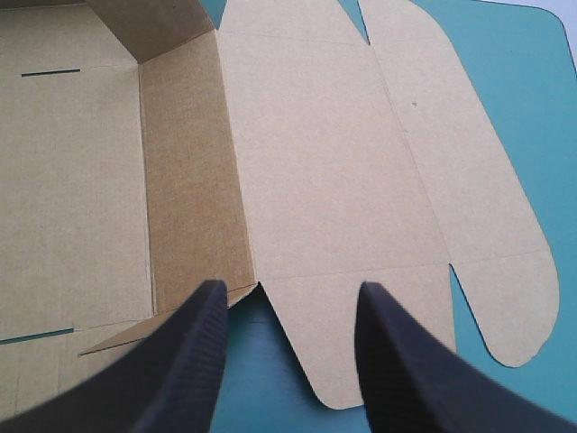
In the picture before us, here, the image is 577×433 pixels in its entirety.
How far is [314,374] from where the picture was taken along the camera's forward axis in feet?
1.07

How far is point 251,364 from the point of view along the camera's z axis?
1.180ft

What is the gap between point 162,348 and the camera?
8.4 centimetres

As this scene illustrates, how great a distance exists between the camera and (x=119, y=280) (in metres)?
0.38

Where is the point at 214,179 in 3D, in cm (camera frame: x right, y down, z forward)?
(-6.7, -1.5, 40.5)

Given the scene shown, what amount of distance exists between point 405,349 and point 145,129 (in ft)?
1.36

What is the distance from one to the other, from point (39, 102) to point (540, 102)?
0.54 metres

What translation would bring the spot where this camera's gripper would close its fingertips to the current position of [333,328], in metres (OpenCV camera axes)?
(0.034, 0.072, 0.225)

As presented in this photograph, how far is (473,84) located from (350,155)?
0.18 m

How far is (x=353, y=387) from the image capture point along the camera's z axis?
330mm

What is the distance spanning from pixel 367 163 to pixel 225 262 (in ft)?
0.59

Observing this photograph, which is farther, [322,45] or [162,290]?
[322,45]

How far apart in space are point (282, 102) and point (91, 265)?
0.25 metres

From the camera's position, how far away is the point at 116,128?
0.45m

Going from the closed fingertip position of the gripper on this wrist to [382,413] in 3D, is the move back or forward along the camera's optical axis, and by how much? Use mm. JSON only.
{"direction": "back", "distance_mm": 27}

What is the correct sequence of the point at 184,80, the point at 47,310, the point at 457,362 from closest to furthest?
the point at 457,362 → the point at 47,310 → the point at 184,80

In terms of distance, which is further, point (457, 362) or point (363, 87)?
point (363, 87)

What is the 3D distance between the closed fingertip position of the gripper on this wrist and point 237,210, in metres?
0.26

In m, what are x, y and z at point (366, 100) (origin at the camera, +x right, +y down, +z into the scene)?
(0.086, -0.104, 0.486)

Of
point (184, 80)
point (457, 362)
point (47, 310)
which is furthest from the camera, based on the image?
point (184, 80)

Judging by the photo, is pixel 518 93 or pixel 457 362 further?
pixel 518 93

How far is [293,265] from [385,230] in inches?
3.71

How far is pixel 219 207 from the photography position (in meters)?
0.39

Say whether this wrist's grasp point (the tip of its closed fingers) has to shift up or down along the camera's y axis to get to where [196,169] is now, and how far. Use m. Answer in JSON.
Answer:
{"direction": "up", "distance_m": 0.057}

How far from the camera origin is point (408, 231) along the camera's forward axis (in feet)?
1.37

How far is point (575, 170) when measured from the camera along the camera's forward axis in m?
0.47

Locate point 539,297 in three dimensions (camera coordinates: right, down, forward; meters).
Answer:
(0.224, 0.090, 0.400)
